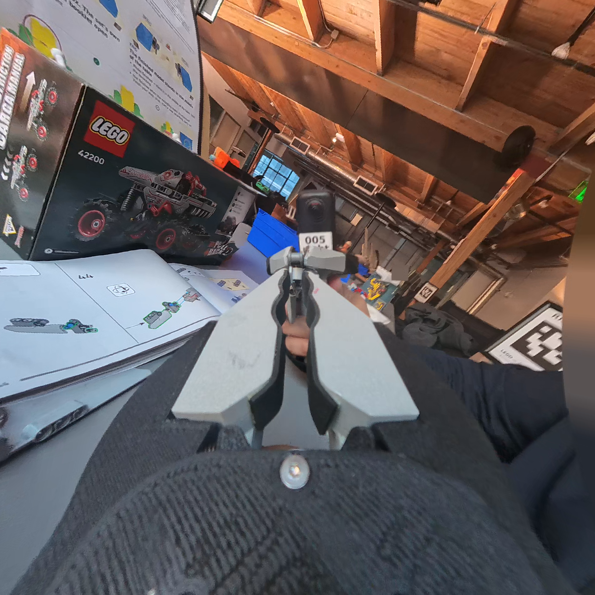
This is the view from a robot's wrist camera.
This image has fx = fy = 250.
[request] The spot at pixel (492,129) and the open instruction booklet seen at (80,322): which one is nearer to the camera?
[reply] open instruction booklet seen at (80,322)
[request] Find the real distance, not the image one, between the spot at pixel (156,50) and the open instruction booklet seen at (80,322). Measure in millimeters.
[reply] 413
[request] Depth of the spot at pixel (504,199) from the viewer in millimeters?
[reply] 3194
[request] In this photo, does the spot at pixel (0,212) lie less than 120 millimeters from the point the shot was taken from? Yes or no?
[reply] no
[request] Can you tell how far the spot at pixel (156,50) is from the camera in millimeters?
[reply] 354
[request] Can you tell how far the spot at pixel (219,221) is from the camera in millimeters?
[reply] 366
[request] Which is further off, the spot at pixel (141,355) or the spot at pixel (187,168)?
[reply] spot at pixel (187,168)
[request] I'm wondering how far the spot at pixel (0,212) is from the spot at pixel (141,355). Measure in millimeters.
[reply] 168
